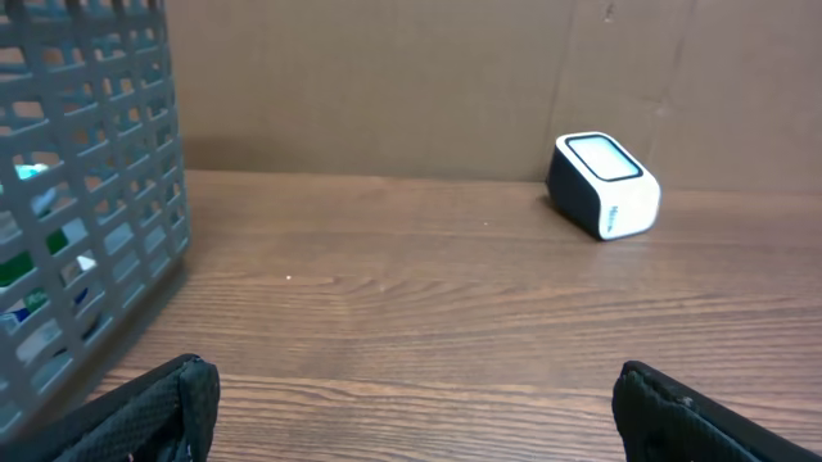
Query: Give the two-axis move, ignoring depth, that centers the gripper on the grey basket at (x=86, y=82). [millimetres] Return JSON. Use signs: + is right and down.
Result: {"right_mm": -186, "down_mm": -45}
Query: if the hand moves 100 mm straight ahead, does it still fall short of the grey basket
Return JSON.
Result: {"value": true}
